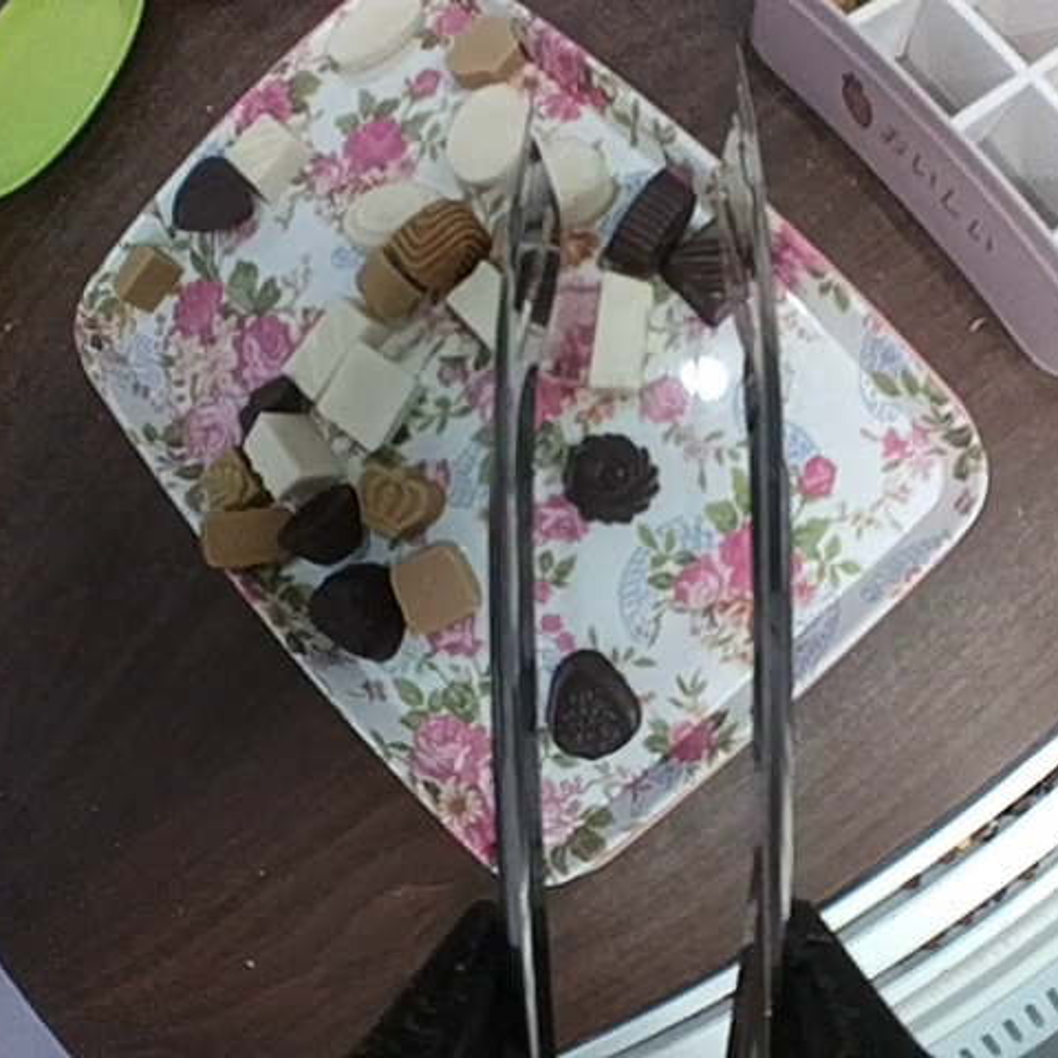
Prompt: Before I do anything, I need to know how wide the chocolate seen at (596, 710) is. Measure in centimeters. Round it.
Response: I'd put it at 3 centimeters.

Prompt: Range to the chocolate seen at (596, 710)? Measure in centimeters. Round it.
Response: About 22 centimeters from the camera.

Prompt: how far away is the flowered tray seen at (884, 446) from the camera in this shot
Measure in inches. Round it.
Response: Approximately 9 inches.

